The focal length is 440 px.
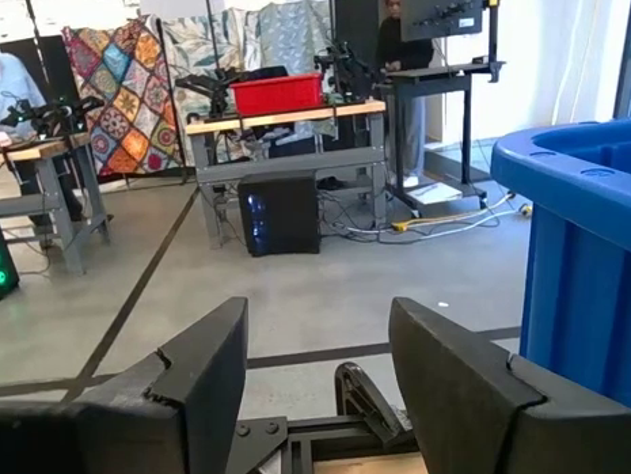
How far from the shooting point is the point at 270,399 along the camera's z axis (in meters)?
1.556

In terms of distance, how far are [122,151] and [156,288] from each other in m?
2.988

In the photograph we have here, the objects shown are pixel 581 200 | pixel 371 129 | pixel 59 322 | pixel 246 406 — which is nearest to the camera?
pixel 581 200

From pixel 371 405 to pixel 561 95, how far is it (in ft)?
15.377

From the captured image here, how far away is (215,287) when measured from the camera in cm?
242.4

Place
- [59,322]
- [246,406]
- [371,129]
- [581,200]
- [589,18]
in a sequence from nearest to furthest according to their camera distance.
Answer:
1. [581,200]
2. [246,406]
3. [59,322]
4. [371,129]
5. [589,18]

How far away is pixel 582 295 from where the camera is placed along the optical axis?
0.906 ft

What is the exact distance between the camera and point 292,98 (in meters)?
2.675

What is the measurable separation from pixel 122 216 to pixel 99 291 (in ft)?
5.086

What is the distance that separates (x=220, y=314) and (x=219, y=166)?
2783 mm

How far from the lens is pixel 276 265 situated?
264.4 cm

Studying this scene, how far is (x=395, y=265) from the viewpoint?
2.519m

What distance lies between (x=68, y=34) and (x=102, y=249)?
2785 millimetres

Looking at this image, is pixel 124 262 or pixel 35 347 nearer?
pixel 35 347

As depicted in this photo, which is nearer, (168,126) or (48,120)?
(48,120)

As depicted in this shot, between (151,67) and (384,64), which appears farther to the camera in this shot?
(151,67)

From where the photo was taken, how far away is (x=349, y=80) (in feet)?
9.896

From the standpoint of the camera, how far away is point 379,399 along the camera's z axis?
12.42 inches

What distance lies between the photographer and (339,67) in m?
3.015

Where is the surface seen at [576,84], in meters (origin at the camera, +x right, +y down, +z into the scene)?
(2.327, -1.362, 4.118)

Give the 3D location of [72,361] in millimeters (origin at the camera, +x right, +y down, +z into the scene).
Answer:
(-1063, 547, 1824)

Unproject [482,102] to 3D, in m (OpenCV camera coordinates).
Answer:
(1.588, -1.285, 4.340)

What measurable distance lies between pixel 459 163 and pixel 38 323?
3.694 metres
